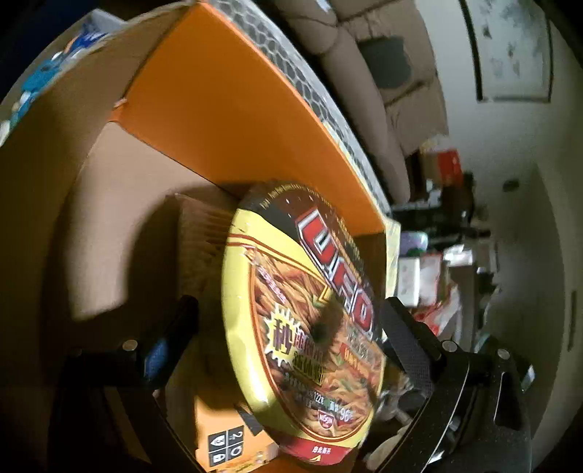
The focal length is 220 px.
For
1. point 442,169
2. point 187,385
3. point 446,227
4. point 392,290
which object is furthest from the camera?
point 446,227

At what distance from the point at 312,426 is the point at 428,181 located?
2350 millimetres

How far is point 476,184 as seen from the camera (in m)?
2.188

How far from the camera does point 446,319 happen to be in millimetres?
1435

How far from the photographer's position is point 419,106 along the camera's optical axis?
118.3 cm

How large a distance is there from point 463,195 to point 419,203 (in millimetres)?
661

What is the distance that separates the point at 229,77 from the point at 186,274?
10.0 centimetres

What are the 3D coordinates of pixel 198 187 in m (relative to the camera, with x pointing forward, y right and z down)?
(0.143, -0.063, -0.033)

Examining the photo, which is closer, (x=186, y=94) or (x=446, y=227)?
(x=186, y=94)

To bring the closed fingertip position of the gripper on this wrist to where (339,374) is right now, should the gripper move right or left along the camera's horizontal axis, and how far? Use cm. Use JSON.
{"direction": "right", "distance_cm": 2.5}

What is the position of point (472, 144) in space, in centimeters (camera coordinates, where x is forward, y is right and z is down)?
(163.8, 193.0, -95.5)

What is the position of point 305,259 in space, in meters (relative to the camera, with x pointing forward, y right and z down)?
(0.103, 0.007, 0.011)

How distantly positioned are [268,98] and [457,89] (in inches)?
80.98

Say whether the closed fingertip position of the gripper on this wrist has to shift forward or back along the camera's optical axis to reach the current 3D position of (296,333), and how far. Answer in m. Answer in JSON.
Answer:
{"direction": "back", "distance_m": 0.052}

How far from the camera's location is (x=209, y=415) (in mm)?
86

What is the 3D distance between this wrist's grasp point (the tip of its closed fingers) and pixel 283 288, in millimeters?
51

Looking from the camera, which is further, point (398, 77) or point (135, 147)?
point (398, 77)

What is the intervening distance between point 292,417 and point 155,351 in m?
0.054

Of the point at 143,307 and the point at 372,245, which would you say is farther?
the point at 372,245

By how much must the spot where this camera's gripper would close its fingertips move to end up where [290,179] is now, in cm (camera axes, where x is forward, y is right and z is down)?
(1.3, 0.1, -7.1)

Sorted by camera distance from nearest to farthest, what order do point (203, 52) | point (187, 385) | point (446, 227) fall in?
1. point (203, 52)
2. point (187, 385)
3. point (446, 227)

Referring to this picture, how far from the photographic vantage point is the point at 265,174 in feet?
0.459

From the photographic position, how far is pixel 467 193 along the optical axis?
1.962m

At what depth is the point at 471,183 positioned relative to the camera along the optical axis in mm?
2000

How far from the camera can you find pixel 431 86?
40.75 inches

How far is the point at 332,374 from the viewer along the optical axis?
8.9 cm

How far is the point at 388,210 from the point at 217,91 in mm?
724
